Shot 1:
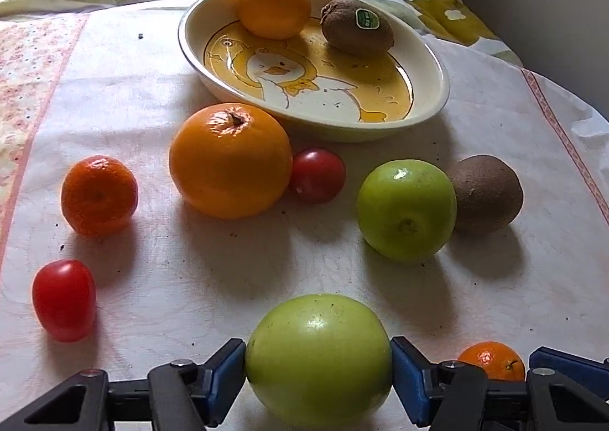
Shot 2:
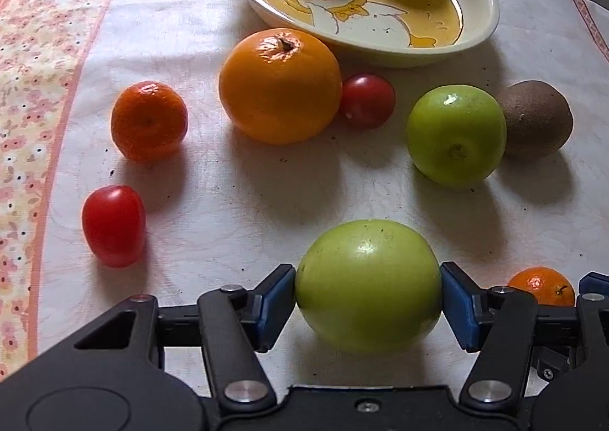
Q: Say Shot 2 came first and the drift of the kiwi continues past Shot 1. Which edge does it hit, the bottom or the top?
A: the bottom
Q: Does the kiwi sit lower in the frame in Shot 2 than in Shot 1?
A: no
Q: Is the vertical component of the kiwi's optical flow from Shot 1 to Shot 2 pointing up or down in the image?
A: up
